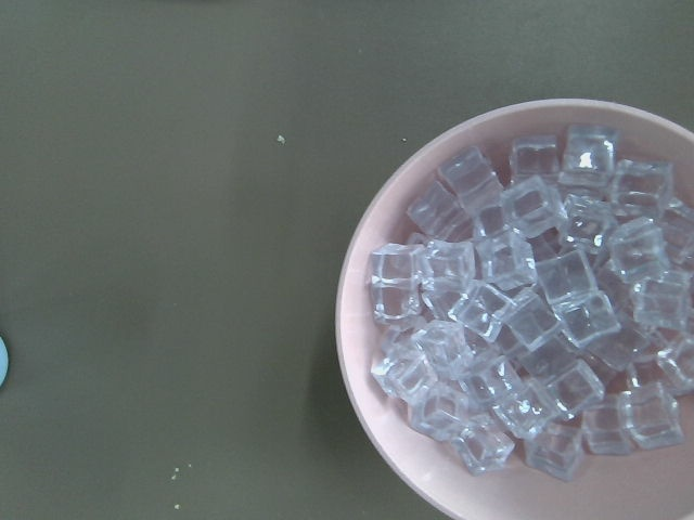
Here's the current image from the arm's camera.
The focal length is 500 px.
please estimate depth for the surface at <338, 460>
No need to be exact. 33 cm
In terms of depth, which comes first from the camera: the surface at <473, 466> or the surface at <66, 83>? the surface at <473, 466>
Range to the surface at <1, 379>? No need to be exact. 36 cm
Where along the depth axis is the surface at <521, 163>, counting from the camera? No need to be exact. 25 cm
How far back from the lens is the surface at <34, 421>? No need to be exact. 36 cm
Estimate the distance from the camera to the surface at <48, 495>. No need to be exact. 36 cm
